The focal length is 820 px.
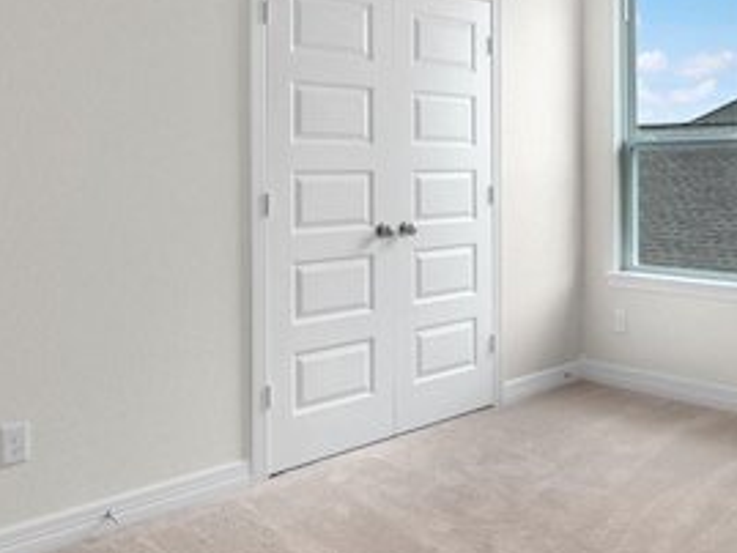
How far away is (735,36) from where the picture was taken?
3.80m

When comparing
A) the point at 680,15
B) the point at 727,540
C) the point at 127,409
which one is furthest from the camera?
the point at 680,15

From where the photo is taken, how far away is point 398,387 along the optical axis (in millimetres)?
3905

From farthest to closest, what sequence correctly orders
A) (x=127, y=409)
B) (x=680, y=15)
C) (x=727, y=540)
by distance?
(x=680, y=15), (x=127, y=409), (x=727, y=540)

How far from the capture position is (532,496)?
3.16 m

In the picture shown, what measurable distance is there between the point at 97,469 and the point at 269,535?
25.0 inches

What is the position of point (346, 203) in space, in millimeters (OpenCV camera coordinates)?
(-72, -327, 3628)

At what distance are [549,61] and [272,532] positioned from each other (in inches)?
108

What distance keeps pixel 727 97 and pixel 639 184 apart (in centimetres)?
74

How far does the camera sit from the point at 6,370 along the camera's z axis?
116 inches

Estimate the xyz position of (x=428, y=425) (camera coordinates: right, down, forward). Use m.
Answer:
(0.32, 0.69, 4.04)

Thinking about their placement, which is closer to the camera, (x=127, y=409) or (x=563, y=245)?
(x=127, y=409)

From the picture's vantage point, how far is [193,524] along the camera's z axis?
318 centimetres

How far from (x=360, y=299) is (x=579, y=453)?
1.16m

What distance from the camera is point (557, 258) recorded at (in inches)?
178

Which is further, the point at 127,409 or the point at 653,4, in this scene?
the point at 653,4

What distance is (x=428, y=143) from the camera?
12.7 ft

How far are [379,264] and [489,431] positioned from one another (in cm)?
95

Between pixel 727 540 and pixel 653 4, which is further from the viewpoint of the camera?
pixel 653 4

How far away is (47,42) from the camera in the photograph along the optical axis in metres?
2.88

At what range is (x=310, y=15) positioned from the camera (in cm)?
341

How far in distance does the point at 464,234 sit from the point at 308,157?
98cm

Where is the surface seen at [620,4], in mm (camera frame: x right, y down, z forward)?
(1419, -1541, 4298)
